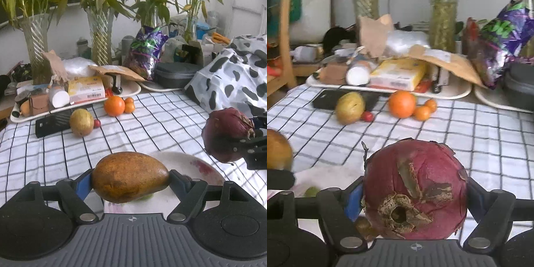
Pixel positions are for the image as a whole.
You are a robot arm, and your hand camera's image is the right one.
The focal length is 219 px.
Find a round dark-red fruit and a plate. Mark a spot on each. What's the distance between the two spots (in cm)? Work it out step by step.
Round dark-red fruit: at (415, 187), depth ≈ 10.4 cm
Plate: at (322, 172), depth ≈ 26.5 cm
Gap in the image plane ≈ 12.7 cm
Depth gap = 26.5 - 10.4 = 16.1 cm
Straight-line distance = √(gap in the image plane² + depth gap²) = √(12.7² + 16.1²) = 20.5 cm
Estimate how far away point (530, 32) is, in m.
0.422
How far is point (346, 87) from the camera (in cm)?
48.5
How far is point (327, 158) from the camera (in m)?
0.326
